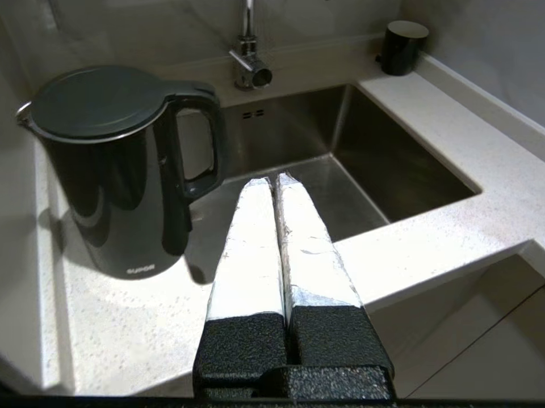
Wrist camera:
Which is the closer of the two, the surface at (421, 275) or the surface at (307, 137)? surface at (421, 275)
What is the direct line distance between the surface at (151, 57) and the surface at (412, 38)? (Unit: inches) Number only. 22.0
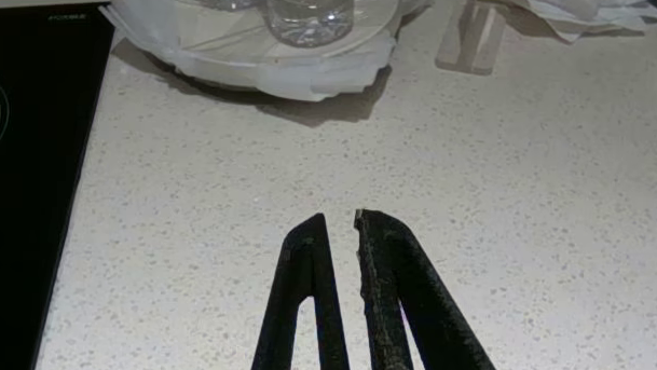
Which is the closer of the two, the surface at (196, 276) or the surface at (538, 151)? surface at (196, 276)
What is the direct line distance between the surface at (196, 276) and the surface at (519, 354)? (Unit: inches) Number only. 7.4
